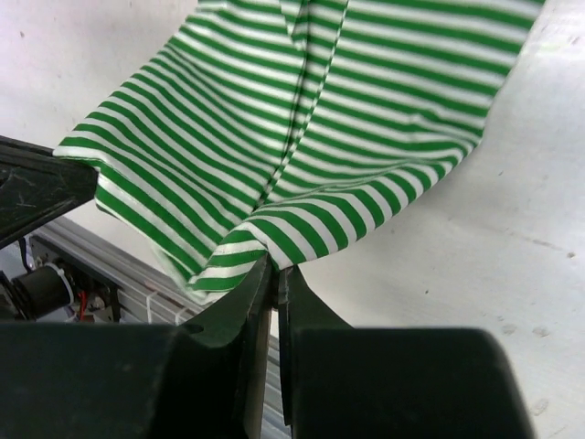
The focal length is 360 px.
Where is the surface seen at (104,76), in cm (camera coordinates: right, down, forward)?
(-17.2, -13.6, 32.4)

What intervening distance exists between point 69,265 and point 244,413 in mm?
508

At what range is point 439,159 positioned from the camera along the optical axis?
0.181 m

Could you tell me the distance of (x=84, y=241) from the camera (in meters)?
0.457

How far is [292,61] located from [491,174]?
0.126m

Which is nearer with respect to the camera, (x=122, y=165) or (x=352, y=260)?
(x=122, y=165)

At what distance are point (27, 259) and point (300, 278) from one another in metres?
0.609

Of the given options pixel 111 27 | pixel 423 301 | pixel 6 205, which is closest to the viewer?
pixel 6 205

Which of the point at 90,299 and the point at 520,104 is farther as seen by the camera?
the point at 90,299

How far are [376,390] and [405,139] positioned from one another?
0.585ft

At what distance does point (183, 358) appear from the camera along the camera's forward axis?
0.036 m

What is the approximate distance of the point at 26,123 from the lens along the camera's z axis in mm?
434

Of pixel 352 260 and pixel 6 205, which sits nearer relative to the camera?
pixel 6 205

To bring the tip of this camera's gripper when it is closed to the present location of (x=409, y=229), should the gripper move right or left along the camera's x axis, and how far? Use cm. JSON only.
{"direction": "right", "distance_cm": 7.7}

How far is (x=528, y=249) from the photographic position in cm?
18.6

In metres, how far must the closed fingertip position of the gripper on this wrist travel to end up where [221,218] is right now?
0.056

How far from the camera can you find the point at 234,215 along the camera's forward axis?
0.656ft

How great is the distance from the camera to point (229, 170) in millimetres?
212

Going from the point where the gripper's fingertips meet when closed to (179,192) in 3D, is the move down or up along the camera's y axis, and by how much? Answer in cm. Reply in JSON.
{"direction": "up", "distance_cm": 3.3}

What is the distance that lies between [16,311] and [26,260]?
0.166 metres

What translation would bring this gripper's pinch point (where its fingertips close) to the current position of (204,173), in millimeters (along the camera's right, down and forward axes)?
(-44, -46, 52)

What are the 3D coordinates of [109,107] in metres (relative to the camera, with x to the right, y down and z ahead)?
(-0.091, -0.059, 0.177)

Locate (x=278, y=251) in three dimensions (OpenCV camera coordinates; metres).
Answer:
(-0.006, 0.010, 0.137)

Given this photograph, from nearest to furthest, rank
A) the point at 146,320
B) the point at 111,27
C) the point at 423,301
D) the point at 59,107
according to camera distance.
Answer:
1. the point at 423,301
2. the point at 111,27
3. the point at 59,107
4. the point at 146,320

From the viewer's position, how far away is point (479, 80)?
0.565 feet

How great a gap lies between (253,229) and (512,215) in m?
0.136

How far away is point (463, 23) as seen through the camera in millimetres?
168
